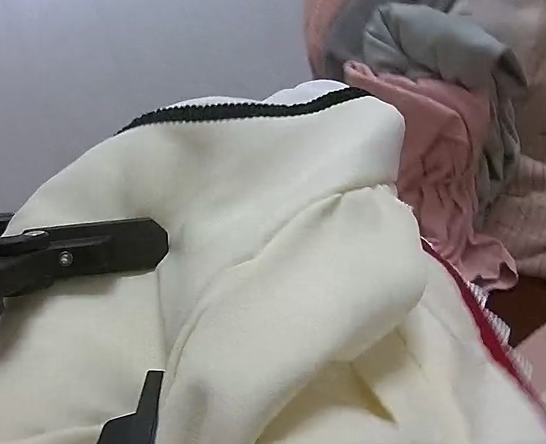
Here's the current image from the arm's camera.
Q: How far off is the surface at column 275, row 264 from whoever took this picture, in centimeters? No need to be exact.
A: 10 centimeters
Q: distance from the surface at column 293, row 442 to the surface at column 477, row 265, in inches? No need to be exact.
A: 15 inches
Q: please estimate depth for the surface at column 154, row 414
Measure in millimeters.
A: 88 millimeters
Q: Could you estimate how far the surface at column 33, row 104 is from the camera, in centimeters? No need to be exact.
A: 165 centimeters
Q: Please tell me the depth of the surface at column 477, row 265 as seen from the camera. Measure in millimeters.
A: 400 millimeters
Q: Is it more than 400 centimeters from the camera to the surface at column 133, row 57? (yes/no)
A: No
